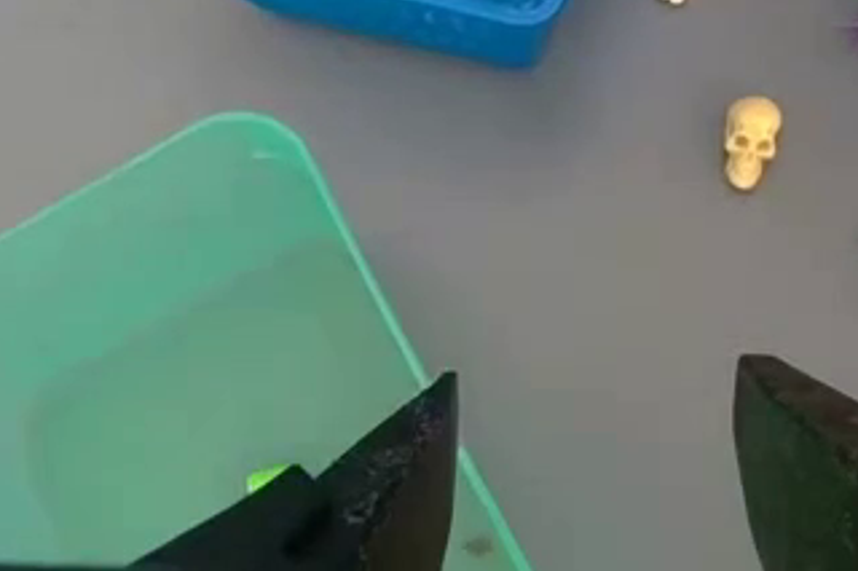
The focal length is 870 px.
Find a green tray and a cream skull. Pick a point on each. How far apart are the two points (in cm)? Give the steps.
Green tray: at (151, 349), depth ≈ 24.3 cm
Cream skull: at (752, 116), depth ≈ 23.4 cm
Gap across the image ≈ 17.8 cm
Depth gap = 24.3 - 23.4 = 0.9 cm
Total distance = √(gap across the image² + depth gap²) = √(17.8² + 0.9²) = 17.8 cm
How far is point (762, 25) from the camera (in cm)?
25.2
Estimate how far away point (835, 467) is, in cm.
7.8
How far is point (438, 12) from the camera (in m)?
0.205
